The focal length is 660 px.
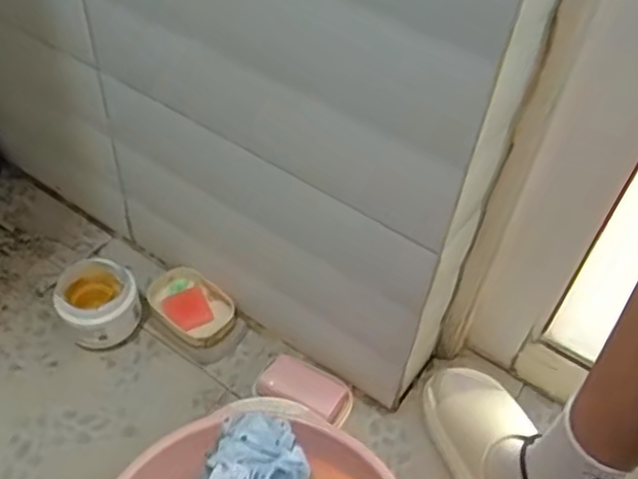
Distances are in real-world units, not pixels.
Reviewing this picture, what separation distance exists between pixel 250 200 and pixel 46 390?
1.167ft

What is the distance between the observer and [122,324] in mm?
841

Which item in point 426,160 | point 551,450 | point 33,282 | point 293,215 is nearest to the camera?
point 426,160

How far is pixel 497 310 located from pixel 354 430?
0.764ft

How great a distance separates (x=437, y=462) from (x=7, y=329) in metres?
0.585

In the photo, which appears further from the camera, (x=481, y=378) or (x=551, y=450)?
(x=481, y=378)

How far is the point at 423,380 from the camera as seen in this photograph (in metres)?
0.877

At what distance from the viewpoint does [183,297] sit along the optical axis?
913 millimetres

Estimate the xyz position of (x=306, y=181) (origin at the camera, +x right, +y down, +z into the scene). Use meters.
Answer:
(-0.012, -0.059, 0.667)

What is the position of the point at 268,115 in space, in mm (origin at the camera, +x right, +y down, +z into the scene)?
(-48, -119, 633)

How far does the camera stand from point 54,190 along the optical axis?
1.067 metres

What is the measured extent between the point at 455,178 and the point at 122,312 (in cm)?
48.5

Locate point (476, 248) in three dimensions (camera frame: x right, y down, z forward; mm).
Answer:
(187, 10, 781)

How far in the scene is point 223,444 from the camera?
0.421 metres

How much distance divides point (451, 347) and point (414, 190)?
14.37 inches

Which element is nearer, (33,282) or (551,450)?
(551,450)

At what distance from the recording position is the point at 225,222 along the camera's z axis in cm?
81.7

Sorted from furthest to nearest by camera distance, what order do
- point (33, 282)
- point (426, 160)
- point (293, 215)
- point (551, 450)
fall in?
point (33, 282), point (293, 215), point (551, 450), point (426, 160)

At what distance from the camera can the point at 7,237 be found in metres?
0.998

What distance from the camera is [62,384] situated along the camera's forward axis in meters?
0.831

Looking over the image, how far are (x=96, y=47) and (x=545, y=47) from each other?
49.3cm

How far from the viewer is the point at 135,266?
0.976 m

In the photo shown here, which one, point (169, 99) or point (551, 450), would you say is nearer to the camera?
point (551, 450)
